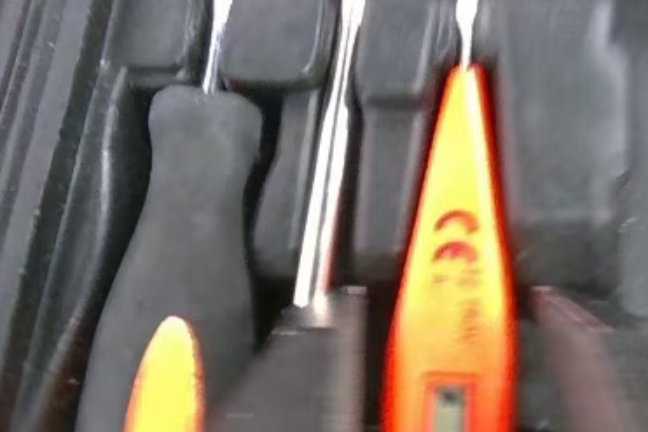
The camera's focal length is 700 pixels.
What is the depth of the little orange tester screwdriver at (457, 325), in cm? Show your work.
Physical size: about 1.6 cm
Edges: (395, 320), (515, 331)
Apparent size = sqrt((515 - 395)^2 + (331 - 320)^2) = 121 px
Depth = focal length * physical size / apparent size = 700 * 1.6 / 121 = 9.3 cm
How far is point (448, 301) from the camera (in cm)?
9.4
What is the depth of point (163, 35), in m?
0.11
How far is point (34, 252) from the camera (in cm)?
9.8
